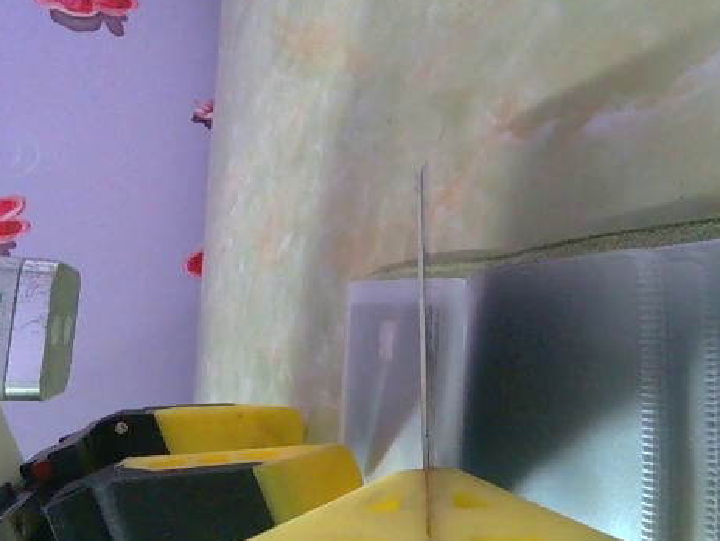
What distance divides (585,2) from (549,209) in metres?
0.04

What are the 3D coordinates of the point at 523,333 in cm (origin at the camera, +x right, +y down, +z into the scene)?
(3.2, 1.2, 11.7)

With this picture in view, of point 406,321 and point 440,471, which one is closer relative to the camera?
point 440,471

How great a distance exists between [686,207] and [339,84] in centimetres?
19.7

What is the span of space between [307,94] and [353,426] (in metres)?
0.19

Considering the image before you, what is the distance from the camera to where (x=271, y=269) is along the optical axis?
0.35 meters

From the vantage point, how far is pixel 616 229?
0.11 m

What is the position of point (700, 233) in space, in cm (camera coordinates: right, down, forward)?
(5.5, -0.6, 9.4)

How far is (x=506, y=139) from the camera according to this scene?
0.15 meters

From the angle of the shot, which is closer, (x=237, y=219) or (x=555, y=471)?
(x=555, y=471)

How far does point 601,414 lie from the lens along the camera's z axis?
98 millimetres

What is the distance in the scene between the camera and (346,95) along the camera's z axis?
259 millimetres

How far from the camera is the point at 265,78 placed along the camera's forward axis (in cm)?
41.2

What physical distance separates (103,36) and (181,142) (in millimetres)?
138

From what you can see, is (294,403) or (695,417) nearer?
(695,417)

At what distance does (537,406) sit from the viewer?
113 mm

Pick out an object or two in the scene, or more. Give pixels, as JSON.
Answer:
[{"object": "held card", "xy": [422, 358]}]

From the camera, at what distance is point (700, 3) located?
0.10 metres
